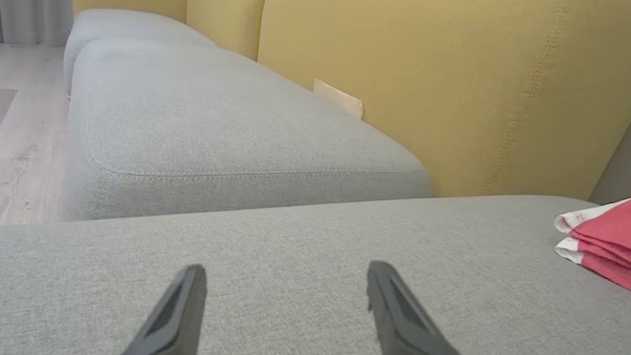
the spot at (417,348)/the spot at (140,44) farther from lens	The spot at (140,44)
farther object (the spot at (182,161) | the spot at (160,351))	The spot at (182,161)
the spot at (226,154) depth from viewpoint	0.567 m
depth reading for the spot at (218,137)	0.594 m
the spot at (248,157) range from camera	0.576 m
